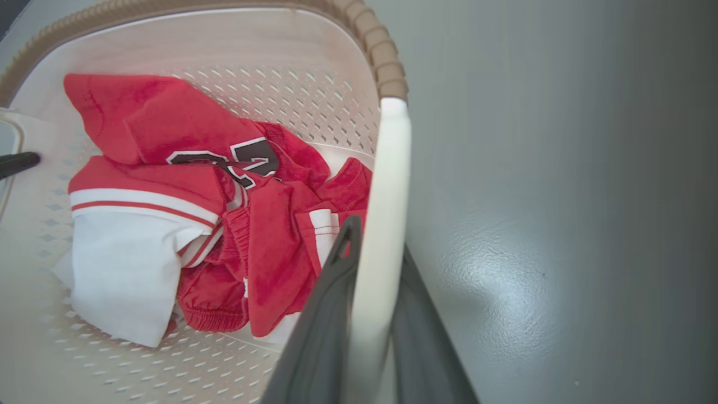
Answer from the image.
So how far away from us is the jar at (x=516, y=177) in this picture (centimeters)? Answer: no jar in view
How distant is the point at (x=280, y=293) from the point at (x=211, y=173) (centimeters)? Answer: about 10 cm
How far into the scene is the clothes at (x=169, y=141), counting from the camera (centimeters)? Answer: about 19 cm
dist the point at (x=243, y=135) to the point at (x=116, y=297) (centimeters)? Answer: about 15 cm
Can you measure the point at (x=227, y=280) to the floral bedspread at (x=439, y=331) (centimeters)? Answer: not in the image
